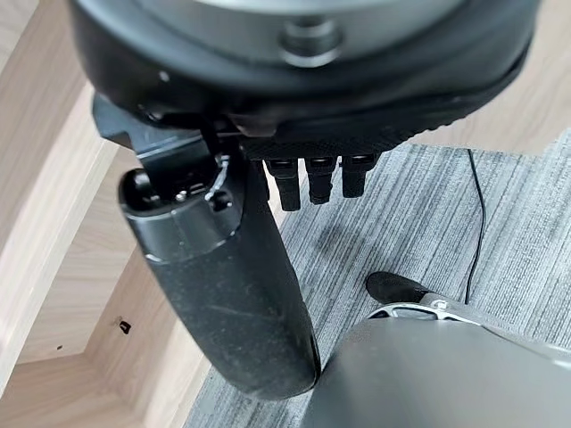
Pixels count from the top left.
**Work out how far pixel (54, 226) is from the camera's viewpoint. (Unit: meters) Roughly is fine.**
0.30 m.

**Work out how far pixel (308, 347) is from the camera's viewpoint. (Unit: meters) Roughly is fine.**
0.10 m.

**Work out how far pixel (156, 313) is from the camera's viewpoint. (Unit: meters) Roughly is fine.**
0.67 m.

**Work out how far pixel (569, 205) is from the camera's viewpoint. (Unit: meters) Roughly is fine.**
0.51 m.

**Work out how far pixel (457, 352) is from the camera's viewpoint. (Unit: meters) Roughly is fine.**
0.17 m.

**Work out how far pixel (428, 339) is from the camera's viewpoint. (Unit: meters) Roughly is fine.**
0.17 m.

